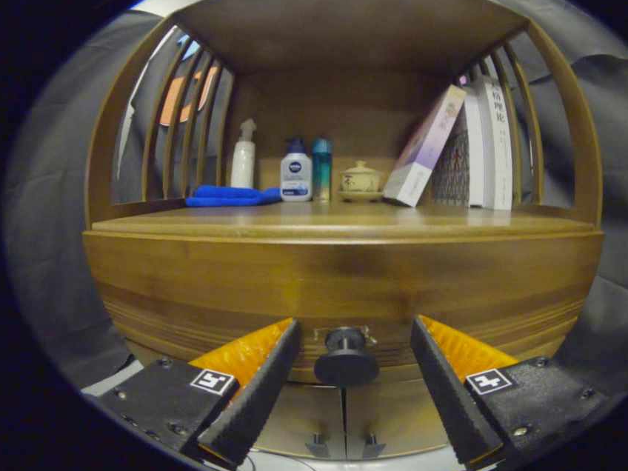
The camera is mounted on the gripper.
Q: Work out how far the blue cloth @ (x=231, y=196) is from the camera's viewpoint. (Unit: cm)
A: 35 cm
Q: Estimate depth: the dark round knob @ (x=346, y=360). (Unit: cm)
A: 11 cm
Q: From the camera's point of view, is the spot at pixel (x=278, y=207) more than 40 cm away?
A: no
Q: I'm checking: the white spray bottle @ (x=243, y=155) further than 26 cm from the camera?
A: yes
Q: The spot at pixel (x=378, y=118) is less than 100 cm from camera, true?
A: yes
